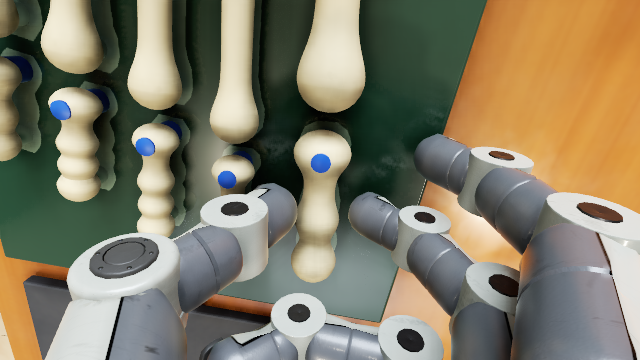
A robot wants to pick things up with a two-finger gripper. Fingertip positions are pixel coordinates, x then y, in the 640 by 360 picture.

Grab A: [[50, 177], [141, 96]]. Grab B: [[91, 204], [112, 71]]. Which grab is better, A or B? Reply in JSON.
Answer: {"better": "B", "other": "blocked"}

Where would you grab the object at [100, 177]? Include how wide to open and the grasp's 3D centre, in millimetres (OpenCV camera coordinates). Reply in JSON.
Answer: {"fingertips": [[56, 131], [129, 149]], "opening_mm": 36, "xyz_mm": [-112, -20, 164]}

